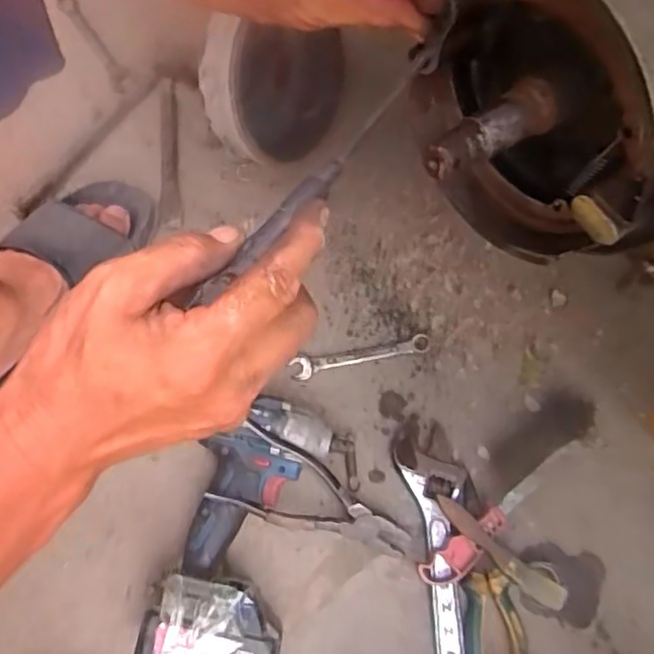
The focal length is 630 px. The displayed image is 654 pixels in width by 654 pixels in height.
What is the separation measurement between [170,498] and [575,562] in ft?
1.294

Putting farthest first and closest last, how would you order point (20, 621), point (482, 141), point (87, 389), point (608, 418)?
point (608, 418) > point (20, 621) > point (482, 141) > point (87, 389)

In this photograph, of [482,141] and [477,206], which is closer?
[482,141]

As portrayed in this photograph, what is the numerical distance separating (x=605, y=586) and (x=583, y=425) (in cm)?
15.2

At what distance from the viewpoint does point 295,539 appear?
0.594 meters

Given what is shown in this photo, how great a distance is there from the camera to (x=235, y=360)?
0.260 meters

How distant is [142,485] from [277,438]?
0.155 meters

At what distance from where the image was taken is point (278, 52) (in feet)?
2.187

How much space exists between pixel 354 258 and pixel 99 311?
0.445m

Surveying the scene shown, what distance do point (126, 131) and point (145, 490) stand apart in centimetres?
39.0

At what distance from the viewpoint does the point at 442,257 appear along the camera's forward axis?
2.217 ft

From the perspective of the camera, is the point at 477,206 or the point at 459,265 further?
the point at 459,265

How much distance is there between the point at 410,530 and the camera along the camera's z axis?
596 millimetres

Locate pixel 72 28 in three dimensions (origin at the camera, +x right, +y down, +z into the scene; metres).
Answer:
(-0.304, -0.356, 0.753)

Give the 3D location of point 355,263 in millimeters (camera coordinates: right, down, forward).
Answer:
(31, -68, 674)

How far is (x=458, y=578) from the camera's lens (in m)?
0.574

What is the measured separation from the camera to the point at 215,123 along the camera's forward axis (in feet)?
1.996

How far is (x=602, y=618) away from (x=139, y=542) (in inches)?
17.25

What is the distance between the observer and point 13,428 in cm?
25.0

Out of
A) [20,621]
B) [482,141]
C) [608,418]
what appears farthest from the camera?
[608,418]

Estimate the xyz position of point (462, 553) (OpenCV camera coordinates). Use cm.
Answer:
(12.3, 20.5, 57.3)

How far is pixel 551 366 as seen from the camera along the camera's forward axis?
0.646 metres

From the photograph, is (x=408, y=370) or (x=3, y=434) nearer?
(x=3, y=434)
